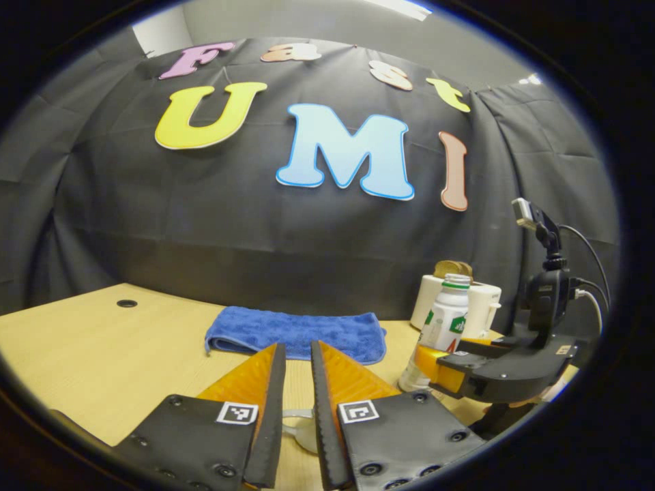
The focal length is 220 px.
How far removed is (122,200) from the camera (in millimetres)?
463

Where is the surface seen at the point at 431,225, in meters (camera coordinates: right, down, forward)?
(0.351, -0.077, 0.678)

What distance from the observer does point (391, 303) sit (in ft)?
2.191

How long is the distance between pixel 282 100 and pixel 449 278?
0.763 m

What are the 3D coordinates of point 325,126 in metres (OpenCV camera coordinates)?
(0.006, -0.434, 0.613)

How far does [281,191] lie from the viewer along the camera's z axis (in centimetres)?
59.5

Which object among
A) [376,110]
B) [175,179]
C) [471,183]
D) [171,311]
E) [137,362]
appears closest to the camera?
[137,362]

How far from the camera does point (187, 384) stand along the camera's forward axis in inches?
8.14

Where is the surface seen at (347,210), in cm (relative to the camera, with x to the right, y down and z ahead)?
(5.9, -11.4, 62.6)

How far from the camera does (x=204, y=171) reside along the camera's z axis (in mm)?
549

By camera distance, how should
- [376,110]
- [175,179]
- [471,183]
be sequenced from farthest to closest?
[471,183] > [376,110] > [175,179]

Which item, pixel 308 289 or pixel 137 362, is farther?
pixel 308 289

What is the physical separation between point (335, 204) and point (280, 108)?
427 mm

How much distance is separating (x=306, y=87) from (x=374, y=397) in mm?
911

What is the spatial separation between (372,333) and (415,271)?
306 millimetres

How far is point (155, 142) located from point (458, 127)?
1.194 meters

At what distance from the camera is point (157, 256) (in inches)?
21.00

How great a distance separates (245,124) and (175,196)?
0.341 metres

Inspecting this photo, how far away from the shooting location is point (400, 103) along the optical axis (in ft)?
2.171

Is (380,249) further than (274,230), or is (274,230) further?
(380,249)

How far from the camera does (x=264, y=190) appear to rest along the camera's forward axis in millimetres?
587

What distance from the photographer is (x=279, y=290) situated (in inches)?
23.87

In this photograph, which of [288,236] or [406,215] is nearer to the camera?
[288,236]
